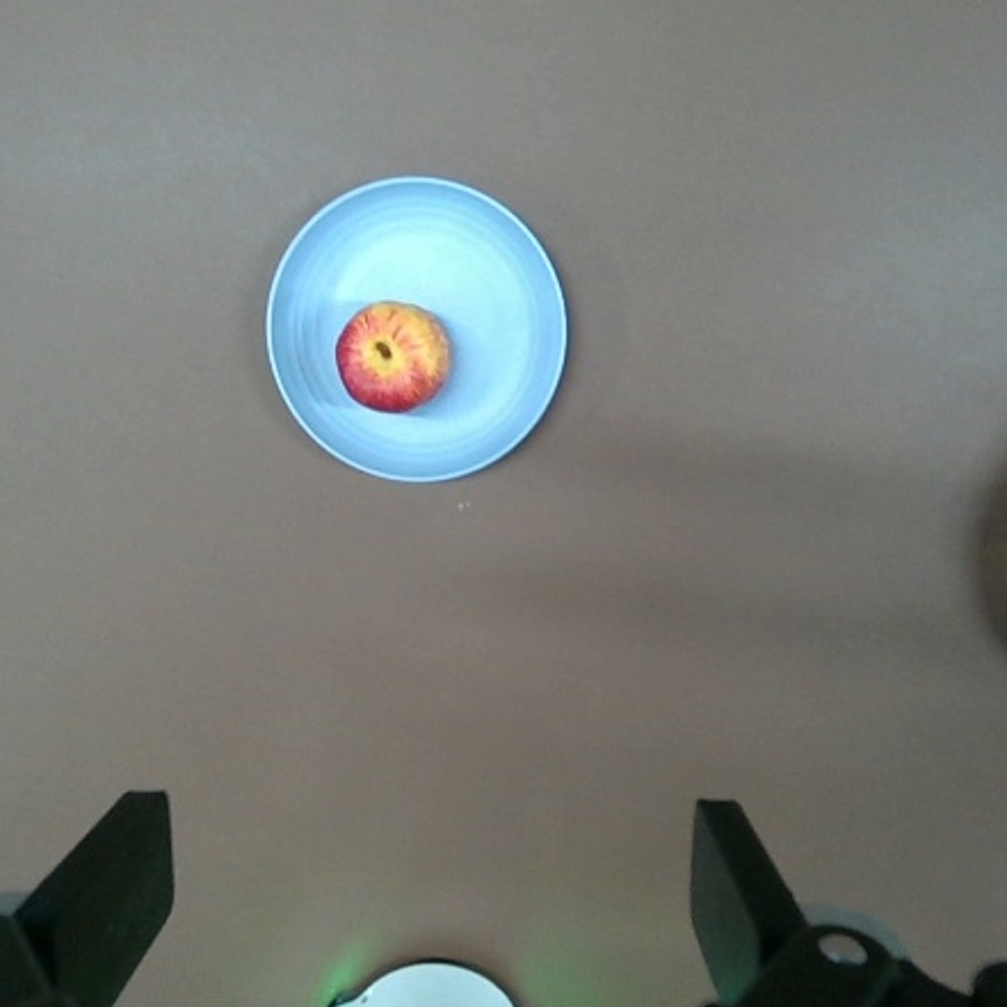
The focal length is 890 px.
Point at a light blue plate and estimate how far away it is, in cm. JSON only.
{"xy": [439, 245], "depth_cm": 59.3}
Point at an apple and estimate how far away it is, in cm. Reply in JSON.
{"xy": [393, 352], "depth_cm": 55.3}
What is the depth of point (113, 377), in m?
0.62
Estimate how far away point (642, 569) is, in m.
0.65
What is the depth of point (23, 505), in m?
0.64
